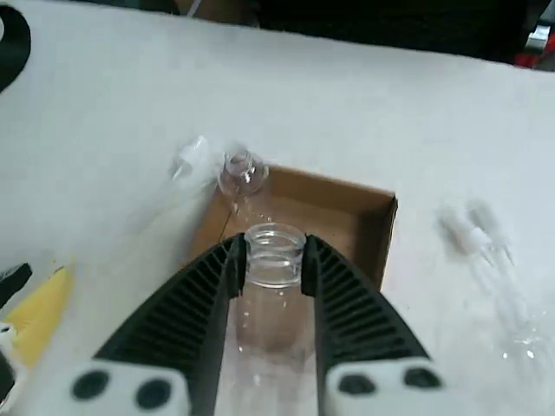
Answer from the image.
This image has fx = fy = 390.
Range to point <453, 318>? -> 0.33 m.
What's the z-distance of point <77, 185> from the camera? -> 0.46 m.
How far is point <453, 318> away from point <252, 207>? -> 0.21 m.
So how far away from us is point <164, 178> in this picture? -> 0.45 m.
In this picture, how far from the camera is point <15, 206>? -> 0.45 m.
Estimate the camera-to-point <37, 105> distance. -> 0.53 m.
